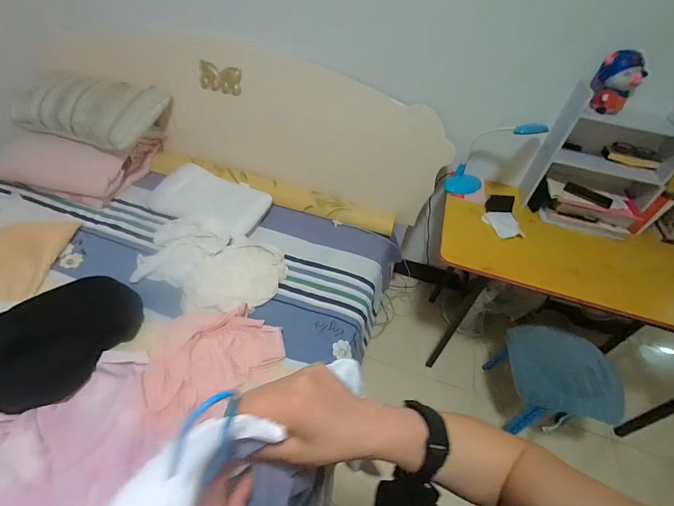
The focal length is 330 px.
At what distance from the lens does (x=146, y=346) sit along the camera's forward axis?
101.3cm

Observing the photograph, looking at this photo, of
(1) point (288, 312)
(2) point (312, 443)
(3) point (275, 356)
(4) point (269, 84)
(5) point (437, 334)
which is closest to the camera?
(2) point (312, 443)

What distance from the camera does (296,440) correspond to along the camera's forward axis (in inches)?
10.67

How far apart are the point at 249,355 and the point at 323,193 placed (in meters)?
0.808

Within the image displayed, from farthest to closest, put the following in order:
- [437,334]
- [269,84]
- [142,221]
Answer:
[437,334], [269,84], [142,221]

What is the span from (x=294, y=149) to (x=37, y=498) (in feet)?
4.646

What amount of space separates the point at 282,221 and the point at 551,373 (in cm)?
124.0

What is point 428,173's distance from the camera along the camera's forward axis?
146.4 cm

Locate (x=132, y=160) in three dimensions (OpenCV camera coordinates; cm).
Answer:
(-95.9, -43.1, 156.6)

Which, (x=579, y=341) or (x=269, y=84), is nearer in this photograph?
(x=579, y=341)

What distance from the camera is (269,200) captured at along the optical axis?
1.541 metres

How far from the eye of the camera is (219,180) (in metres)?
1.570

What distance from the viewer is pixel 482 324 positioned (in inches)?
65.20

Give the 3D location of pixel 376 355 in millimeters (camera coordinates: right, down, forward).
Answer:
(184, 481, 1573)

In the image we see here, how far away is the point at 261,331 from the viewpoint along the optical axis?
1082mm

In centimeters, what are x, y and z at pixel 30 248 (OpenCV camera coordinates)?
(-112.2, -1.5, 122.6)

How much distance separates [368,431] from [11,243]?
5.139ft

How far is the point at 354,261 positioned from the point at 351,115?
0.652 metres

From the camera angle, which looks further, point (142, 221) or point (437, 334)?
point (437, 334)

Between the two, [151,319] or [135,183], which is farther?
[135,183]

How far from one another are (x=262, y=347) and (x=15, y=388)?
0.651 m

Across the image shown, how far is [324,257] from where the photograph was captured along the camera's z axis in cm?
138.5

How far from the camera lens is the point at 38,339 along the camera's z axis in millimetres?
985
